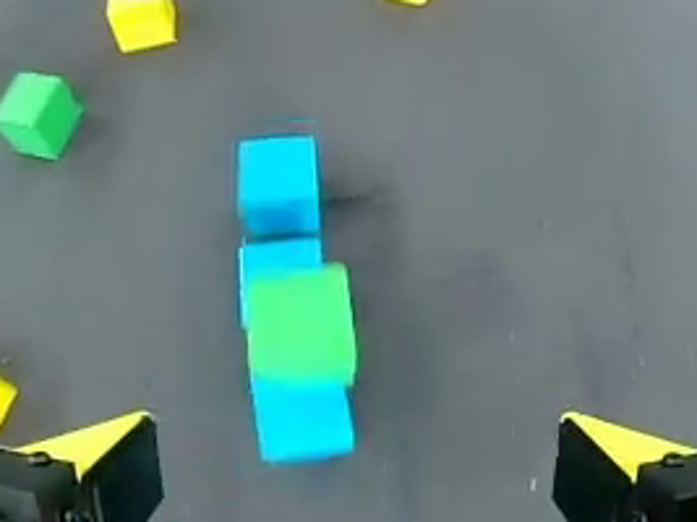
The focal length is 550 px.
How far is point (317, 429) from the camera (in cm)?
16.9
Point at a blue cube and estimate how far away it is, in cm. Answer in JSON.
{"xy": [283, 163], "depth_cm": 21.2}
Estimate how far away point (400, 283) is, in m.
0.224
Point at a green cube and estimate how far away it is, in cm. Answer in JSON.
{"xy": [37, 116], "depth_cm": 21.9}
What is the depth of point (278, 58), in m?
0.274
